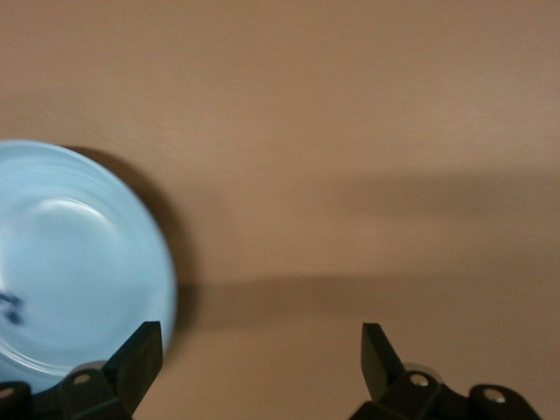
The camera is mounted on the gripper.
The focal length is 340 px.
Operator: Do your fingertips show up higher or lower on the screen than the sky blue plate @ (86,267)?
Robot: Lower.
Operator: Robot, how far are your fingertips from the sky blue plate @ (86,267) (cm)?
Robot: Around 16.6 cm.
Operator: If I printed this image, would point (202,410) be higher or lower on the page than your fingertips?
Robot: Lower.
